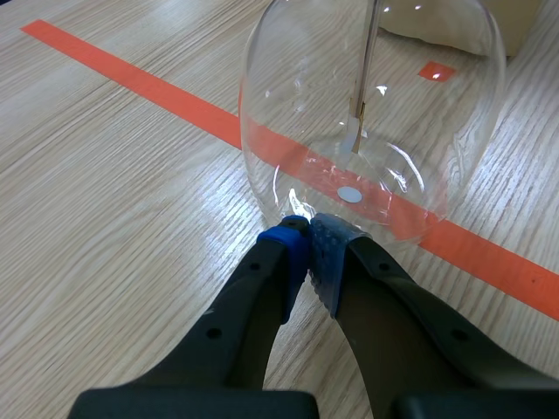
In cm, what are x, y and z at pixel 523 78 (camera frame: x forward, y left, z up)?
(20.9, -14.8, 8.5)

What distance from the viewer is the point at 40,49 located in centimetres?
28.2

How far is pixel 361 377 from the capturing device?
128mm

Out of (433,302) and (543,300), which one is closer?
(433,302)

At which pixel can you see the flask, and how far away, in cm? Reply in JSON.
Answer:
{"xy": [372, 113], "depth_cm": 20.4}

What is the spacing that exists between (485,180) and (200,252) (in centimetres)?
14.5

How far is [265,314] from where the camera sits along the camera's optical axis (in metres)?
0.105

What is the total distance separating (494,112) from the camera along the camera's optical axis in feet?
0.640

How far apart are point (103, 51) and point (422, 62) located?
241 mm

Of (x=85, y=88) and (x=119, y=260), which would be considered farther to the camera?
(x=85, y=88)

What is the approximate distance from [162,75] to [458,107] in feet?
0.653

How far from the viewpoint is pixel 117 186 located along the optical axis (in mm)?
192

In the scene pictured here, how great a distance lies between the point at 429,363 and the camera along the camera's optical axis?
8.4 centimetres

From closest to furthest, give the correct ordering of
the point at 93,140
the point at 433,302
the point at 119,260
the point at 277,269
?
the point at 433,302, the point at 277,269, the point at 119,260, the point at 93,140

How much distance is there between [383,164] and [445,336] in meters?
0.115

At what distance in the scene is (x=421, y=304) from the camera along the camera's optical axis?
9.3 centimetres

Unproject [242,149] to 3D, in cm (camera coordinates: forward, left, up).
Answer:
(19.8, 2.3, 3.9)

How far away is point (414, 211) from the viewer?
0.537 feet
